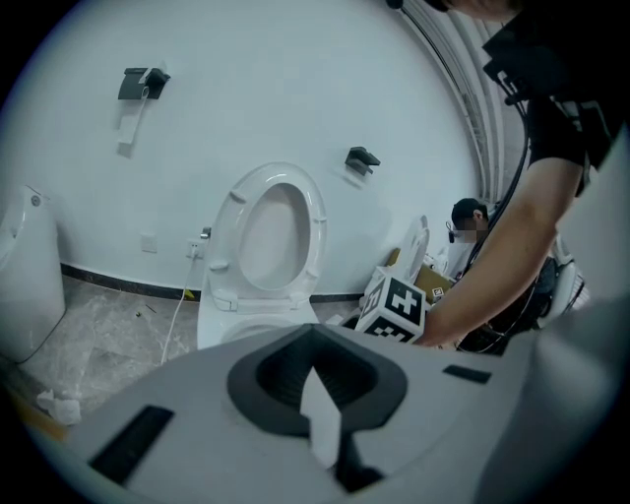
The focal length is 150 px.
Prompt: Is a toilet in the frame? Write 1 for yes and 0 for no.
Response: 1

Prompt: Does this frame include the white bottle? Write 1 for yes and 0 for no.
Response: 0

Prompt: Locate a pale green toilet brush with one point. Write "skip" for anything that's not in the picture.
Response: skip

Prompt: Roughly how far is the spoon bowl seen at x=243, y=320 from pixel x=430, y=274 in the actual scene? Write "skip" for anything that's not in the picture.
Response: skip

